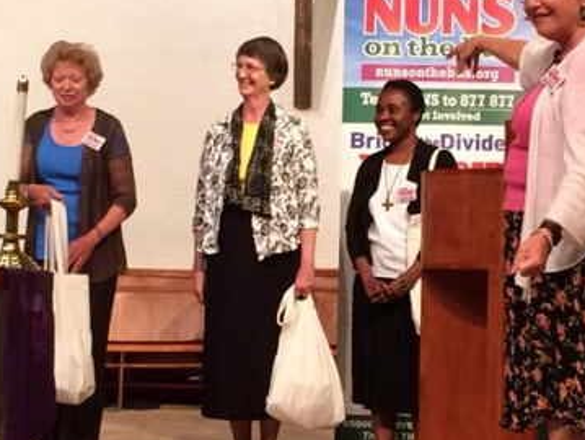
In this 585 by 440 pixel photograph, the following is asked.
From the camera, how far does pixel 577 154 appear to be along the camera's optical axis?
10.4ft

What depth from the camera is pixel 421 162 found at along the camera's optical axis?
5.28m

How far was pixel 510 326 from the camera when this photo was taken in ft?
11.2

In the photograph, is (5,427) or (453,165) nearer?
(5,427)

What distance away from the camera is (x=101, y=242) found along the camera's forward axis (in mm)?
5083

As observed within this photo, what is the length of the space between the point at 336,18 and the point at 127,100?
4.59 ft

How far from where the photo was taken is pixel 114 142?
5.21 m

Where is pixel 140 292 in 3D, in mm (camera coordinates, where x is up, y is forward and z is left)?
(-440, 8964, 919)

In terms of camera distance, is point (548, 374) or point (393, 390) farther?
point (393, 390)

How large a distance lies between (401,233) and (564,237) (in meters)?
2.03

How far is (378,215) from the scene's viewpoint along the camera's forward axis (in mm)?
5305

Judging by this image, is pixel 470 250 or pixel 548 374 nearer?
pixel 548 374

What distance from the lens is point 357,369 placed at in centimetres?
534

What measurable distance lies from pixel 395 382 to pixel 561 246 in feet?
6.66

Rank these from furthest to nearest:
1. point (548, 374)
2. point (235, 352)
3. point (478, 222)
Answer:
point (235, 352) > point (478, 222) > point (548, 374)

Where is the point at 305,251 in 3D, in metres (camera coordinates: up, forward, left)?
(-0.11, 5.09, -0.05)

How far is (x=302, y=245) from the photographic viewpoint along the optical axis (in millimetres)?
5123

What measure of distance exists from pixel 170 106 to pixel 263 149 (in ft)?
13.7

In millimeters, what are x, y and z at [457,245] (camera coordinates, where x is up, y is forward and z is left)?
(-70, 4069, -456)

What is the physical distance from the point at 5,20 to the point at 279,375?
498 centimetres

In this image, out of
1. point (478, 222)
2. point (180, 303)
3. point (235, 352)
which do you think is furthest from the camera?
point (180, 303)

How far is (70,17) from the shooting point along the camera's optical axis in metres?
9.21

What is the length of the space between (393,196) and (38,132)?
128 centimetres
